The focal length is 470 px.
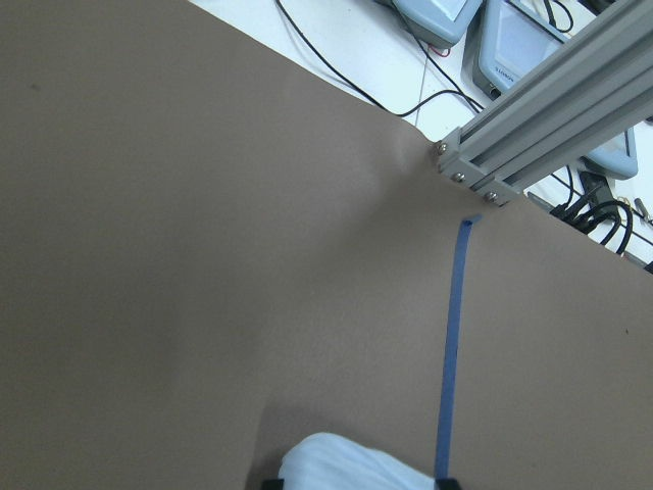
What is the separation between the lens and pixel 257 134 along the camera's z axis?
0.30 metres

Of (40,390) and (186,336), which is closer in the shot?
(40,390)

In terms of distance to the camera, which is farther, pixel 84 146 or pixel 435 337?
pixel 435 337

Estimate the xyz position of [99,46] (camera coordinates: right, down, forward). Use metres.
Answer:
(-0.130, -0.115, 0.271)

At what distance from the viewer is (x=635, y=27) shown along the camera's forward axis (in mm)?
243

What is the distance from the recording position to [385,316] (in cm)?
29.3

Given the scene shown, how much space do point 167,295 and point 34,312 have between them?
0.06m

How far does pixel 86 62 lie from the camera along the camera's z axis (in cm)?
26.3

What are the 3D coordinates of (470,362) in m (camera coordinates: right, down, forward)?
(0.094, 0.075, 0.311)

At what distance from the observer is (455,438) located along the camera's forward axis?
0.28 meters

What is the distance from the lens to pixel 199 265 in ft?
0.82

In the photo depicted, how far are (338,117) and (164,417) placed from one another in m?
0.23

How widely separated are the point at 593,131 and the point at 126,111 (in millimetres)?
285

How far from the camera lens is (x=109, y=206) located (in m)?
0.24

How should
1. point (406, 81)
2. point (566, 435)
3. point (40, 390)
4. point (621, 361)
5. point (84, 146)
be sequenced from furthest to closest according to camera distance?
point (406, 81)
point (621, 361)
point (566, 435)
point (84, 146)
point (40, 390)

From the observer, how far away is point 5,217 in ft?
0.70

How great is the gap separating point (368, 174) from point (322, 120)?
4.9cm

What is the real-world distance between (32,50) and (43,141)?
56mm

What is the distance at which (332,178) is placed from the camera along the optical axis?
0.32m

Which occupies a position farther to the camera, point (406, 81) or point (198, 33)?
point (406, 81)

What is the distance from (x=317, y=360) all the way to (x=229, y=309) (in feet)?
0.18

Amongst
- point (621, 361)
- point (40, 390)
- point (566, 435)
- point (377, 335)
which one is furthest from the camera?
point (621, 361)

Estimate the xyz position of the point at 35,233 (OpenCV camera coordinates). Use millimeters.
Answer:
(-134, -7, 218)
